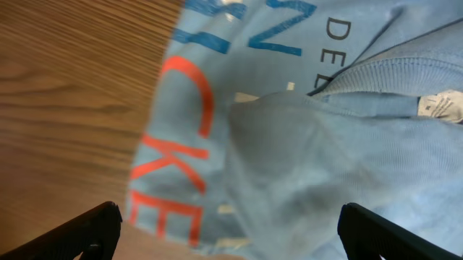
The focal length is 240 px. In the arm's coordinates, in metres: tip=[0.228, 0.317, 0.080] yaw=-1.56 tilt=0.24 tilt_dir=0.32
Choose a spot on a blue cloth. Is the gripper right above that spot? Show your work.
Blue cloth: pixel (291, 154)
Where the gripper would land: (236, 165)
Gap right in the picture: about 0.034 m
Gap up in the picture: about 0.010 m
Picture right, in the arm's axes = (cos(yaw), sin(yaw)) = (cos(-1.56), sin(-1.56)) = (0.011, -1.000)
Picture up, in the arm's axes = (-sin(yaw), cos(yaw)) = (1.000, 0.011)
Move = gap right * picture right + gap up * picture up = 0.034 * (0.011, -1.000) + 0.010 * (1.000, 0.011) = (0.010, -0.034) m
Target = tip + move = (0.228, 0.317) + (0.010, -0.034) = (0.238, 0.283) m
Length of the move = sqrt(0.010^2 + (-0.034)^2) = 0.035 m
Lined up (within 0.02 m)? 0.035 >= 0.02, so no
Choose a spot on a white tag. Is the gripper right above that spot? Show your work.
White tag: pixel (441, 105)
Where the gripper would land: (236, 165)
Gap right in the picture: about 0.116 m
Gap up in the picture: about 0.040 m
Picture right, in the arm's axes = (cos(yaw), sin(yaw)) = (cos(-1.56), sin(-1.56)) = (0.011, -1.000)
Picture up, in the arm's axes = (-sin(yaw), cos(yaw)) = (1.000, 0.011)
Move = gap right * picture right + gap up * picture up = 0.116 * (0.011, -1.000) + 0.040 * (1.000, 0.011) = (0.041, -0.116) m
Target = tip + move = (0.228, 0.317) + (0.041, -0.116) = (0.269, 0.201) m
Length of the move = sqrt(0.041^2 + (-0.116)^2) = 0.123 m
Lined up (within 0.02 m)? 0.123 >= 0.02, so no
